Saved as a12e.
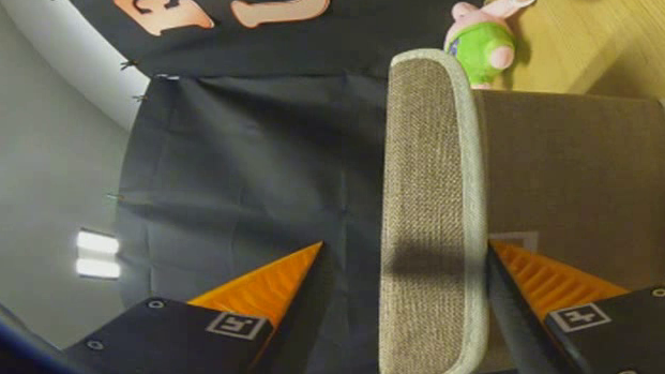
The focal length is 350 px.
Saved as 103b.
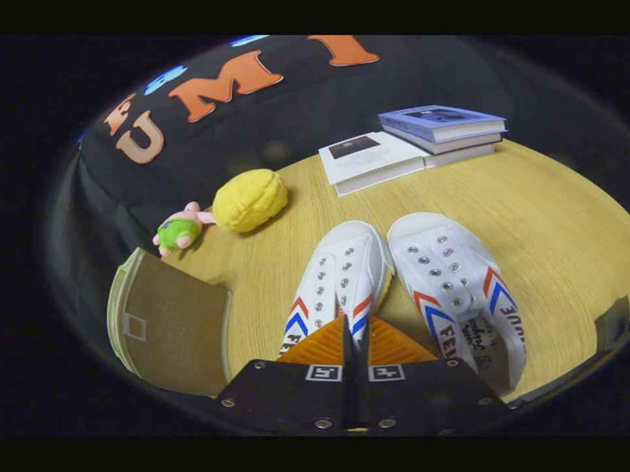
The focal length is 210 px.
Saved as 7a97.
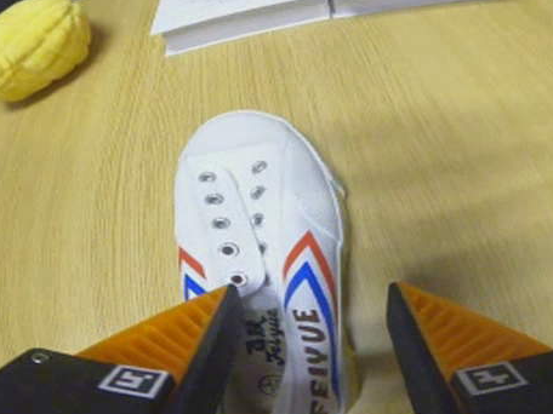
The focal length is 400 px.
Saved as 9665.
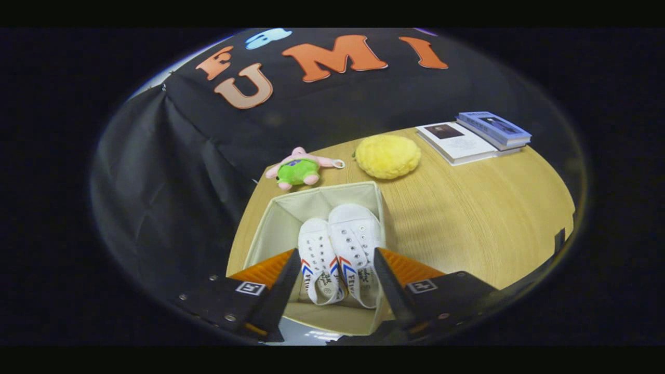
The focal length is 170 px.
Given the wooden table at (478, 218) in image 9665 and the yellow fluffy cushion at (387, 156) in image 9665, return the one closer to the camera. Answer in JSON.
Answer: {"answer": "wooden table"}
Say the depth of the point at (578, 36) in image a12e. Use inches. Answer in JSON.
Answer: {"answer_in": 10.0}
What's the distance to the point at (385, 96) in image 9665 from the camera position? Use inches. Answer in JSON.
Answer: {"answer_in": 22.8}
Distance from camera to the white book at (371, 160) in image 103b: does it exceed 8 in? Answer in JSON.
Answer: {"answer": true}
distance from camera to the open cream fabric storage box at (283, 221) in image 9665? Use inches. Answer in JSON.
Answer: {"answer_in": 11.8}
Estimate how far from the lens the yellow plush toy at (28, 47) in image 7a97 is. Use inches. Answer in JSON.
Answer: {"answer_in": 11.6}
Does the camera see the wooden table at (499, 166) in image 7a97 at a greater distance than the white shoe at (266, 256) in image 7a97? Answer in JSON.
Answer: {"answer": true}
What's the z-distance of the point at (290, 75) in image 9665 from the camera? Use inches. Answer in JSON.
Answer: {"answer_in": 20.2}
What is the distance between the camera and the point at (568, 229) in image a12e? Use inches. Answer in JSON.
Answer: {"answer_in": 6.2}
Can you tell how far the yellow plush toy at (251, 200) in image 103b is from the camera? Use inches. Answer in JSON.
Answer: {"answer_in": 13.5}
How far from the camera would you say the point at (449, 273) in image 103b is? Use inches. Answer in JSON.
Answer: {"answer_in": 5.4}
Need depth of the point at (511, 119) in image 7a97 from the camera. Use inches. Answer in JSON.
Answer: {"answer_in": 9.0}
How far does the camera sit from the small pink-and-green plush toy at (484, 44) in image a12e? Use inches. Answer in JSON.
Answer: {"answer_in": 16.4}
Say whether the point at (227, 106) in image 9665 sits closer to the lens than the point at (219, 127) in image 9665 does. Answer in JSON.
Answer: {"answer": true}
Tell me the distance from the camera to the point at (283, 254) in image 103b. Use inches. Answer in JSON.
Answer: {"answer_in": 12.3}
